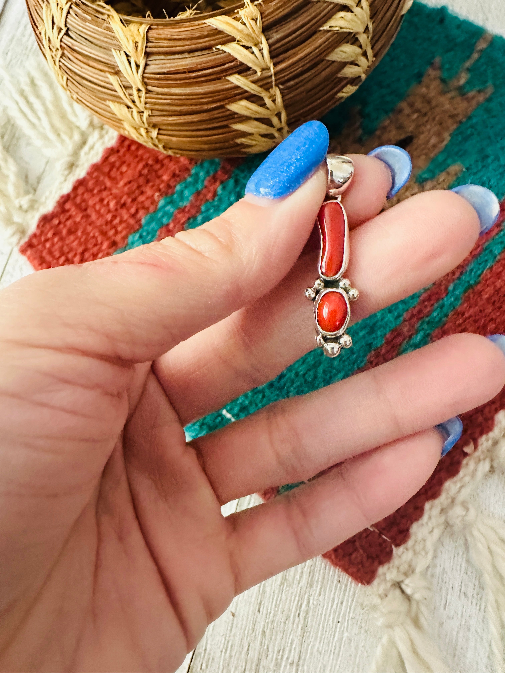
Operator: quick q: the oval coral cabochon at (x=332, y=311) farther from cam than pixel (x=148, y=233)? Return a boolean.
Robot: False
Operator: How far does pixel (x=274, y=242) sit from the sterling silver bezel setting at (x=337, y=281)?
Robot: 19 mm.
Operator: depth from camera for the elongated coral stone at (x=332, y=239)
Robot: 193 mm.
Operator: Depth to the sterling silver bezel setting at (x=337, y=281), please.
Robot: 196 mm.
